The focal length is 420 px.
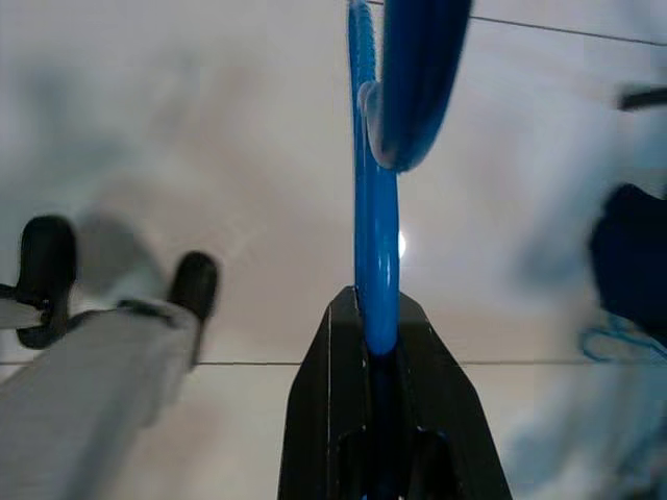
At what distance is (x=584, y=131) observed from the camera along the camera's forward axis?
2.591 ft

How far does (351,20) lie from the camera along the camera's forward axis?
0.402ft

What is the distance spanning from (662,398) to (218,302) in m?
0.856

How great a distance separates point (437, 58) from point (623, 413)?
3.246 feet

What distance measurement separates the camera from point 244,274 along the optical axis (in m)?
0.651

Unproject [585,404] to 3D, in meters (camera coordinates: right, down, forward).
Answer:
(0.480, 0.304, 0.800)

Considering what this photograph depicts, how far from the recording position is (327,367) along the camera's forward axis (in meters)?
0.070

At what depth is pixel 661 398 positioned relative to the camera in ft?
2.670

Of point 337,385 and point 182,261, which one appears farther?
point 182,261

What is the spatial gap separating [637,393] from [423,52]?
0.995 meters

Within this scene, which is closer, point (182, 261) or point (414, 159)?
point (414, 159)

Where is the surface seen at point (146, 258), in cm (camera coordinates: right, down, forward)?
(-28.0, 2.0, 63.0)

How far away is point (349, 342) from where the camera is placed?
7.5 centimetres

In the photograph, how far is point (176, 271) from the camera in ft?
2.039

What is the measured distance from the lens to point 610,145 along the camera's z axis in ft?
2.625

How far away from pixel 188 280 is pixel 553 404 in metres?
0.701

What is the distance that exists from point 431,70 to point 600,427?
0.972 metres

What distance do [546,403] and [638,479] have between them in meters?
0.242

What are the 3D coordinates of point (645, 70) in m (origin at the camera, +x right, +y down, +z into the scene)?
(0.592, -0.332, 0.797)

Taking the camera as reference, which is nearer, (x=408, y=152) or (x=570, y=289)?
(x=408, y=152)

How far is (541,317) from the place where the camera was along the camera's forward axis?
2.531 feet
